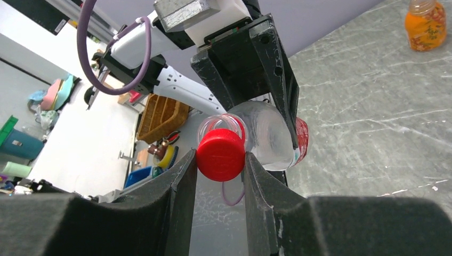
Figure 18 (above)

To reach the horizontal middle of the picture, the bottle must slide left.
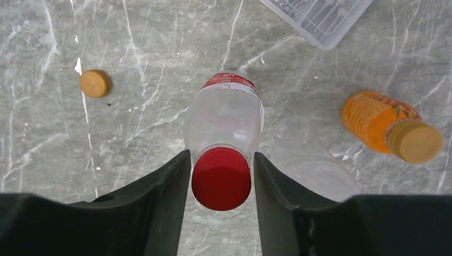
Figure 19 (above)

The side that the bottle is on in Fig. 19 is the right.
